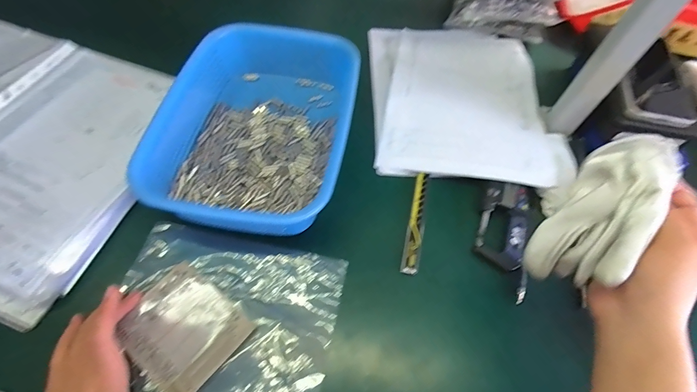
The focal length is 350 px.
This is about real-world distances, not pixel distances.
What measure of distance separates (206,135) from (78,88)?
17.0 cm

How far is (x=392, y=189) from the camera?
1.476ft

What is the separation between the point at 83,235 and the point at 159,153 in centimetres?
10.8

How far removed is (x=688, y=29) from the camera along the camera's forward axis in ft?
1.805

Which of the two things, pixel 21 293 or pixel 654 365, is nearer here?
pixel 654 365

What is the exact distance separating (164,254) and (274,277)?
120 millimetres

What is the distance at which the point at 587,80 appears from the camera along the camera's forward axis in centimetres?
40.9

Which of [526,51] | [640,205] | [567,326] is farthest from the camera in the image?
[526,51]

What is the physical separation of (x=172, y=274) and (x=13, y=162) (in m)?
0.220

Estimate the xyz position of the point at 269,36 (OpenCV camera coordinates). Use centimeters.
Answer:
(-10.6, -21.4, 47.0)

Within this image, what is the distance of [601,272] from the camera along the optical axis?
9.61 inches

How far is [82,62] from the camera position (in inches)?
18.28

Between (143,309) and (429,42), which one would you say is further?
(429,42)

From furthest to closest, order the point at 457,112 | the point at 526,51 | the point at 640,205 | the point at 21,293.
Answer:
the point at 526,51 > the point at 457,112 > the point at 21,293 > the point at 640,205

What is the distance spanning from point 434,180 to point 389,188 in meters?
0.057

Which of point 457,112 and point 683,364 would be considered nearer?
point 683,364

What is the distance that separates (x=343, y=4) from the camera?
682mm

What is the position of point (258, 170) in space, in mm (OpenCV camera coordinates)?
(-108, -31, 422)

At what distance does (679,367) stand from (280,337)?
0.981ft

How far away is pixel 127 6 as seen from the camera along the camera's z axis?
31.53 inches

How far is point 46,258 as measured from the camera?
33.4 cm

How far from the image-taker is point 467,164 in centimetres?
44.2

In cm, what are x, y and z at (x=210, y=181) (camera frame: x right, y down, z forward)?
(-16.0, -1.7, 40.7)
